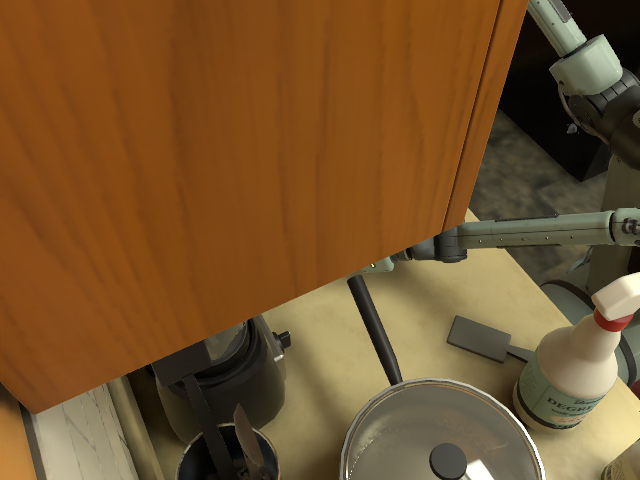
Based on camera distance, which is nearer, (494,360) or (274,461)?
(274,461)

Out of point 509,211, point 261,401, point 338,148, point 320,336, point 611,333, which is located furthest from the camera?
point 509,211

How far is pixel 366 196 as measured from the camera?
344mm

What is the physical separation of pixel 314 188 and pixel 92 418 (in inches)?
13.91

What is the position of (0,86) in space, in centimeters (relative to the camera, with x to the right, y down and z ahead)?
(-10.4, -5.0, 19.8)

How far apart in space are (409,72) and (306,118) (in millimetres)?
55

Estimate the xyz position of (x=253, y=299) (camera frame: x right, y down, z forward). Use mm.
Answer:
(-40, 36, 365)

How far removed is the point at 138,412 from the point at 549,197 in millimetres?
1880

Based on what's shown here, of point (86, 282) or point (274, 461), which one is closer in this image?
point (86, 282)

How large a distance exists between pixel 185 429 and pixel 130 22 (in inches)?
25.29

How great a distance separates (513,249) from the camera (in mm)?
2126

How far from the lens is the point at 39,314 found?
0.933 feet

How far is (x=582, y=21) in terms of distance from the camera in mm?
1993

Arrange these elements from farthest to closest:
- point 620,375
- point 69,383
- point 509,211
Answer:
point 509,211
point 620,375
point 69,383

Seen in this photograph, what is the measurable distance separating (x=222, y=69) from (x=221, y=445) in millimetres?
495

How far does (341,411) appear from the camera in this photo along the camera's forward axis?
0.824 m

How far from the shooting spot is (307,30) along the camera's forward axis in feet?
0.791

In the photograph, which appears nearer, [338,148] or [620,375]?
[338,148]

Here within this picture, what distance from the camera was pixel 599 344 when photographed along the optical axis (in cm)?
65.5

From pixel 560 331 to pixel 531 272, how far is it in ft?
4.626

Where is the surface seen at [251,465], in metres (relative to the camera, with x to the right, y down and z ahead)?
(-0.068, 0.223, 0.602)

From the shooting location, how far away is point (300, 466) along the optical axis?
78.0cm

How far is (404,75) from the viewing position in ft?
0.942
